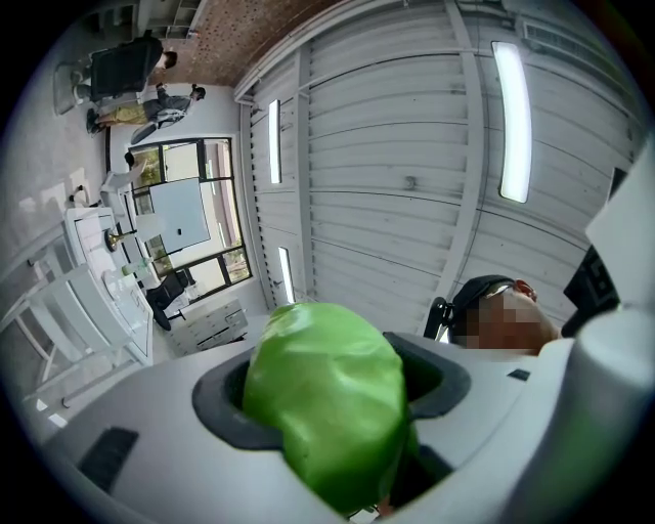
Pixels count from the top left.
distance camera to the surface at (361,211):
169.6 cm
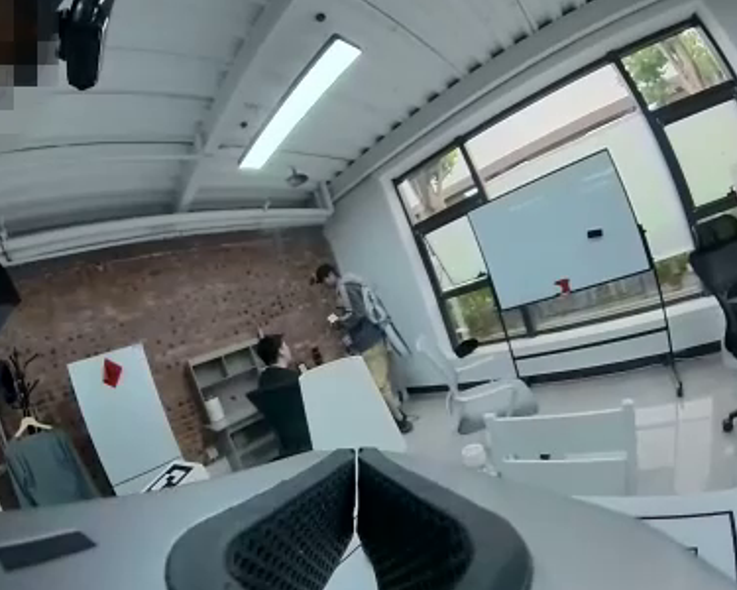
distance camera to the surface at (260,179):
292.8 cm
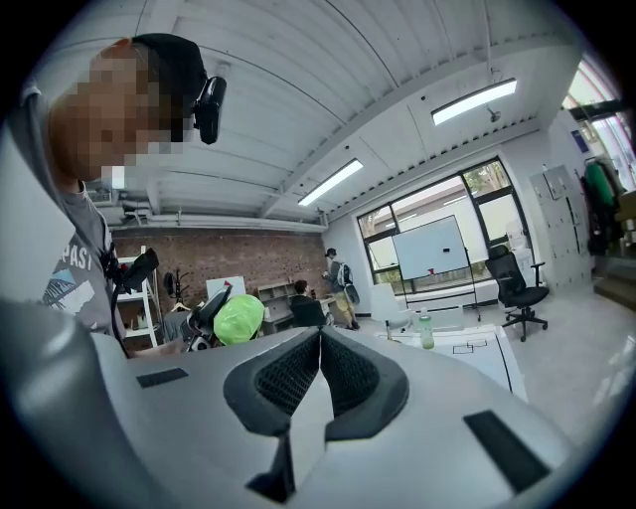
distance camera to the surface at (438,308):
228.0 cm
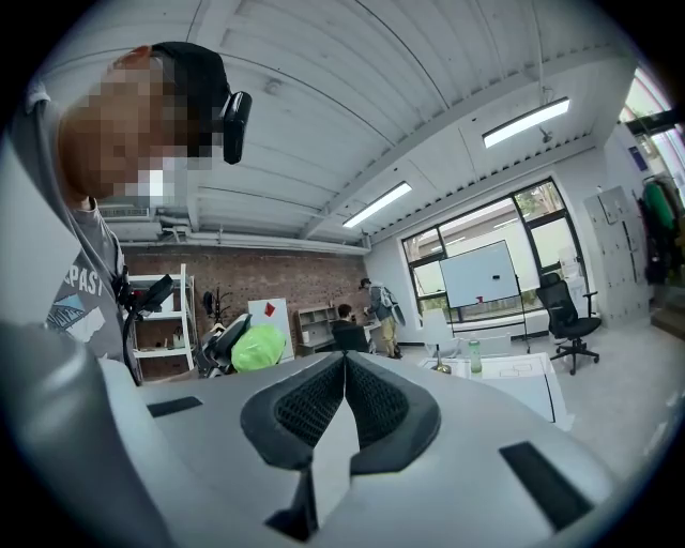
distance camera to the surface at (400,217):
336.5 cm
